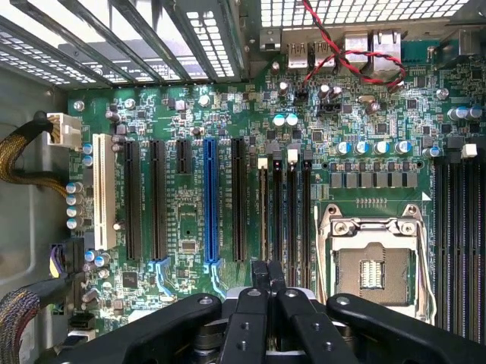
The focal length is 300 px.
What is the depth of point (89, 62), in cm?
18.4
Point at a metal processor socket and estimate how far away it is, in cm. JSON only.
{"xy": [372, 262], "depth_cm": 21.3}
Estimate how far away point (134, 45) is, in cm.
16.3
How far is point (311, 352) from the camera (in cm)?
7.2
